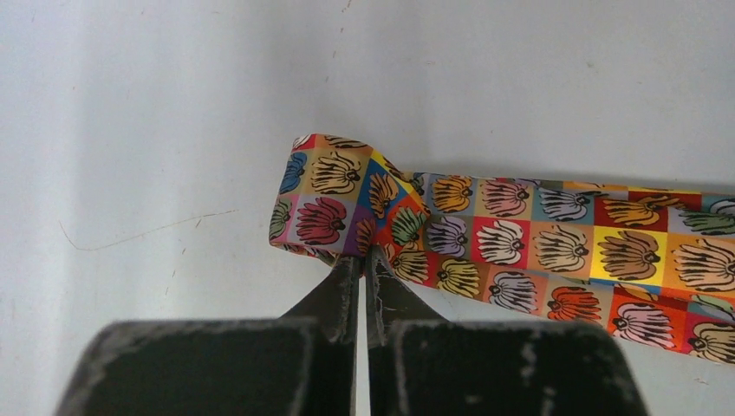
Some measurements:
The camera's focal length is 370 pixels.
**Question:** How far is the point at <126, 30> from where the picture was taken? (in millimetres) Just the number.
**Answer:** 288

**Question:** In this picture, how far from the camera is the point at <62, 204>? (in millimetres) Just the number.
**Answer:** 281

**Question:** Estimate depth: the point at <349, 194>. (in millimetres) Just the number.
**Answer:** 132

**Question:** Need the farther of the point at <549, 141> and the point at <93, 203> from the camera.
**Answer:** point at <93, 203>

